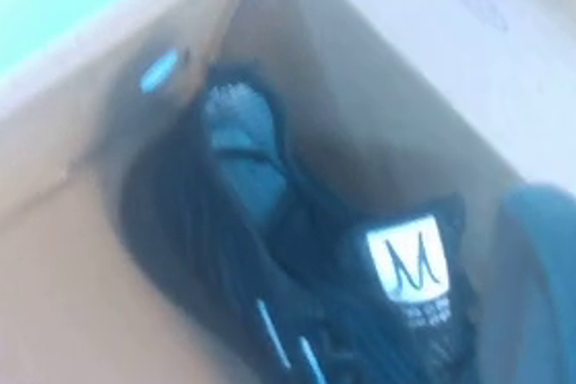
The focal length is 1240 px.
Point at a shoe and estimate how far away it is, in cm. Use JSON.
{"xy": [343, 306], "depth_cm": 46.7}
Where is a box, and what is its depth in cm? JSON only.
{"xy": [455, 32], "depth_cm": 51.3}
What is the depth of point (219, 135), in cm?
50.9
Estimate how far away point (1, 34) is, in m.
0.609
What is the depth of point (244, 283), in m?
0.485
